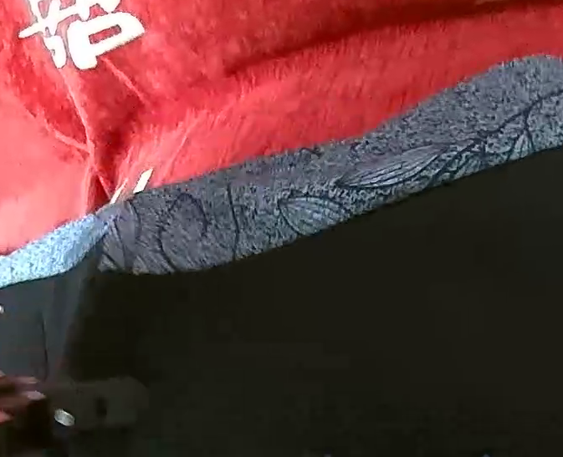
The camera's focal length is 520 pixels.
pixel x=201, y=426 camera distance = 18.9 cm
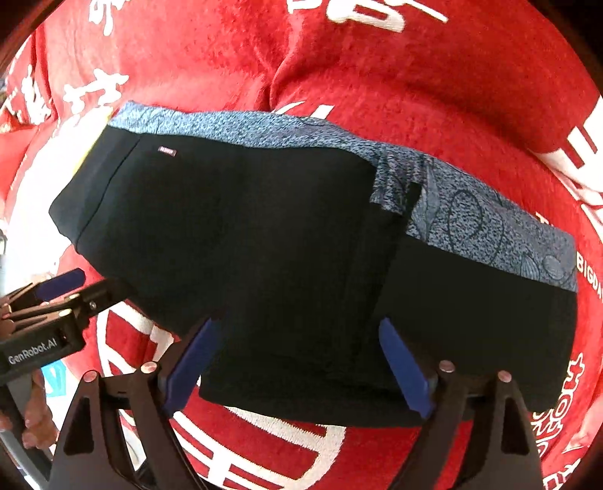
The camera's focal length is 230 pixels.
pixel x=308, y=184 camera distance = 15.0 cm
